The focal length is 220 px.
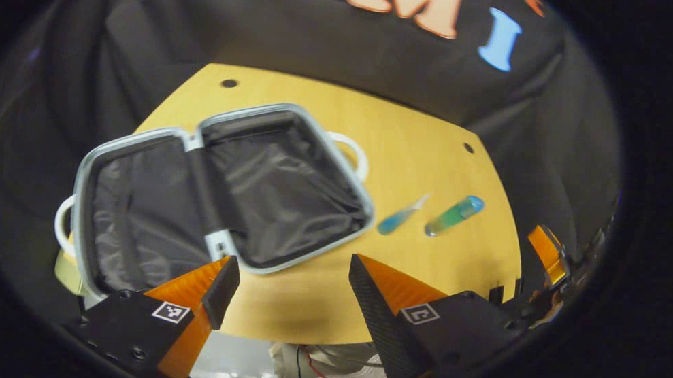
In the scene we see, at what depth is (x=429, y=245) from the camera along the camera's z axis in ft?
1.455

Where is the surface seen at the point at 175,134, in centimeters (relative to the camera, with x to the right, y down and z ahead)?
(-27.9, -10.6, 29.3)

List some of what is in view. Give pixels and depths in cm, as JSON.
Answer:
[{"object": "suitcase", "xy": [215, 195], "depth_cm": 26.8}, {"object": "smaller tube", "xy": [399, 216], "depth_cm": 38.3}, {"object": "table", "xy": [439, 147], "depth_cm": 66.5}]

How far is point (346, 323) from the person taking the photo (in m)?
0.304

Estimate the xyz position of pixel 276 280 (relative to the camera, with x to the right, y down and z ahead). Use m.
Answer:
(-0.087, 0.166, 0.307)

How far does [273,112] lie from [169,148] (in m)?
0.226

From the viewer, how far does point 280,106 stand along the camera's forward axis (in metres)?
0.407

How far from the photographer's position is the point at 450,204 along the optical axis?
534 millimetres

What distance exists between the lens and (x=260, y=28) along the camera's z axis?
16.35 inches

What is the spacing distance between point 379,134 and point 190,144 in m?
0.477

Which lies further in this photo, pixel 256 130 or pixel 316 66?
pixel 316 66

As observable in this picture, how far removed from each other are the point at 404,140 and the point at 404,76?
9.45 inches

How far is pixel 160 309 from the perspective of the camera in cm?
5.0

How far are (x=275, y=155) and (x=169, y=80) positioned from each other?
2.081ft

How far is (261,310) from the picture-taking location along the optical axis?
273 mm

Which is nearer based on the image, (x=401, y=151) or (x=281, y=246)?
(x=281, y=246)

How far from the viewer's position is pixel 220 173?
0.342 m

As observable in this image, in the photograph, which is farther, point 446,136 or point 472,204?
point 446,136
